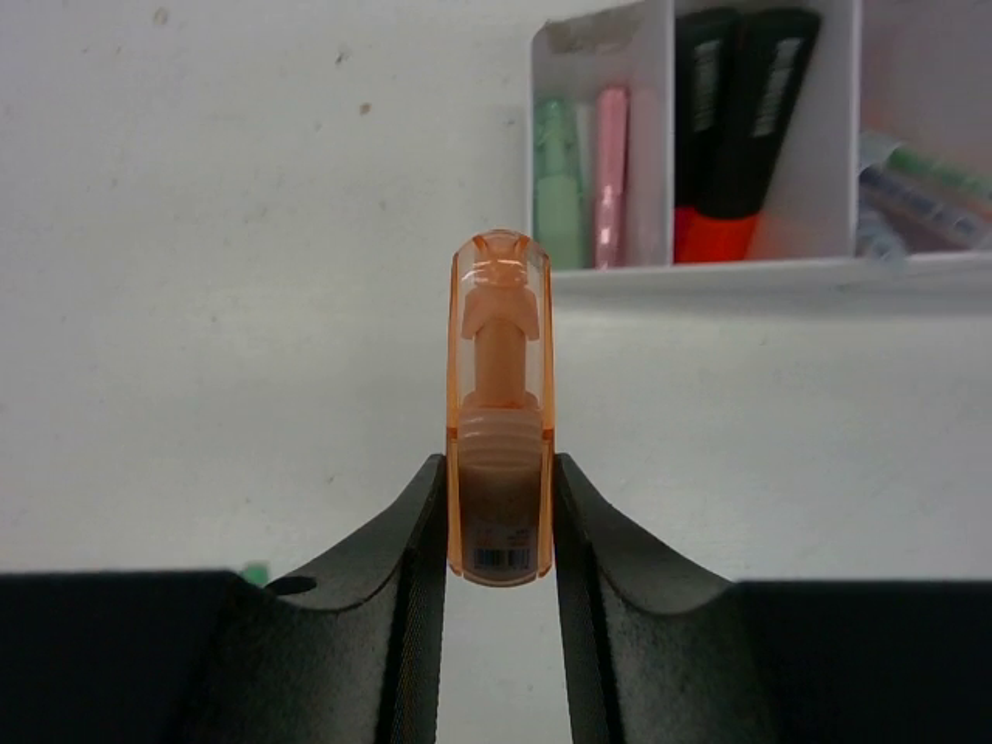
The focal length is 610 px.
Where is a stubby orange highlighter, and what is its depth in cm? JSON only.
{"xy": [501, 355], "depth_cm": 12.7}
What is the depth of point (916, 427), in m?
0.299
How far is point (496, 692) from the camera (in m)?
0.307
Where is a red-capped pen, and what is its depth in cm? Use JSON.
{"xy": [614, 101], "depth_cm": 26.7}
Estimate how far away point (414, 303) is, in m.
0.297
